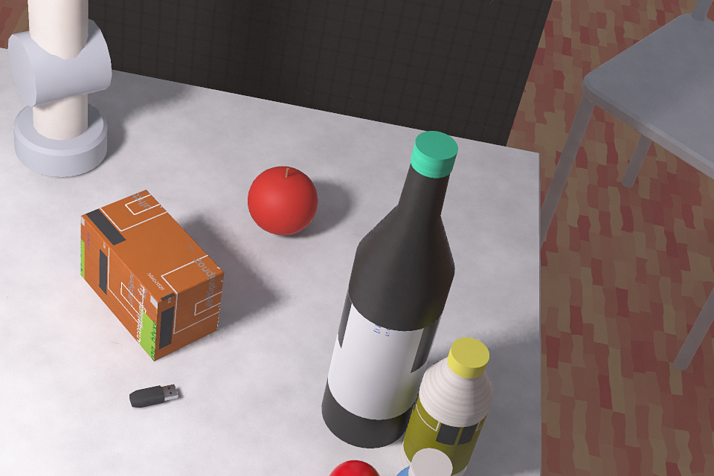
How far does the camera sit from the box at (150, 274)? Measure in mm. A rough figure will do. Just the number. 997
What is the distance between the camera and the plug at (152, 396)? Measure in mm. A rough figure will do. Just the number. 991
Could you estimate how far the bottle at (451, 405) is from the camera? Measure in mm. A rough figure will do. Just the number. 915
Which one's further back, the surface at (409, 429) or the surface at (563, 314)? surface at (563, 314)
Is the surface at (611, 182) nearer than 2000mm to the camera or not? No
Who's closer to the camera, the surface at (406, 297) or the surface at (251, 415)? surface at (406, 297)
